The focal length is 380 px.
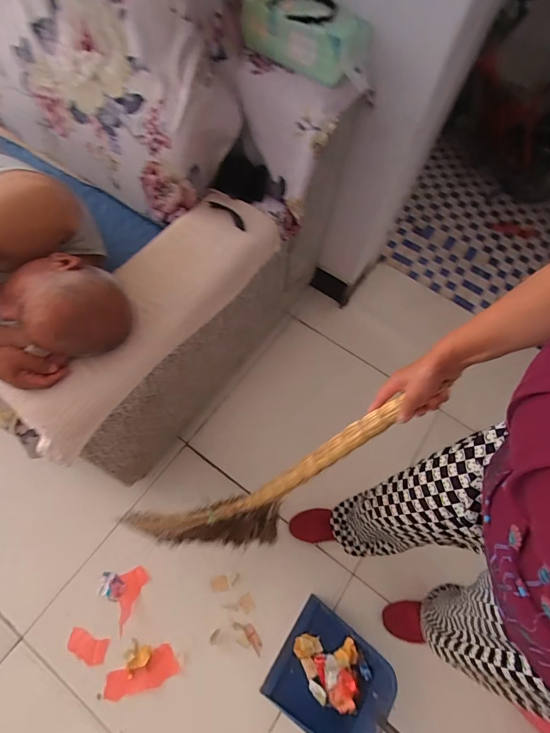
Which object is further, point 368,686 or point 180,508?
point 180,508

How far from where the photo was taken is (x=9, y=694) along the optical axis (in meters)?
0.911

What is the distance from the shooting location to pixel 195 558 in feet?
3.506

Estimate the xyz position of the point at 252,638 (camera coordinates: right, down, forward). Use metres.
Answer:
(-0.061, 0.695, 1.000)

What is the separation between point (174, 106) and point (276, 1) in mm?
310

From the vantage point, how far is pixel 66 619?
39.07 inches

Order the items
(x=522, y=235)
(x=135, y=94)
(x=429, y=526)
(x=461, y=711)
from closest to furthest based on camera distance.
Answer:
(x=429, y=526) < (x=135, y=94) < (x=461, y=711) < (x=522, y=235)

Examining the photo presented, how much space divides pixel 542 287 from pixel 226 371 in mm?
970

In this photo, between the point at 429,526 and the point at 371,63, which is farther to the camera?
the point at 371,63

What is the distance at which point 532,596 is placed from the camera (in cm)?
33.9

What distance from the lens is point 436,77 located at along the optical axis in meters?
0.897

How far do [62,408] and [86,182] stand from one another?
744 millimetres

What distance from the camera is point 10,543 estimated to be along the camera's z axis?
3.433 ft

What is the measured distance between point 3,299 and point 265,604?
0.960 m

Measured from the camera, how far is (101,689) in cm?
93.5

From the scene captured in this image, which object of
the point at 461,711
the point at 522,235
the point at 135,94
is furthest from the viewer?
the point at 522,235

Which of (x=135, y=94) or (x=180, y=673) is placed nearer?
(x=135, y=94)

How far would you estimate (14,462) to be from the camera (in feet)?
3.674

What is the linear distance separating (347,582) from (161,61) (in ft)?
4.492

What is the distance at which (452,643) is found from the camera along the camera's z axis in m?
0.602

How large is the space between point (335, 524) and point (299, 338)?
0.754 metres

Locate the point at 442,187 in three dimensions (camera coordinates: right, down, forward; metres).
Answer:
(0.885, -0.957, 2.027)

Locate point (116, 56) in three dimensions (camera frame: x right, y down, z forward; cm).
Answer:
(-34.5, -67.3, 79.8)
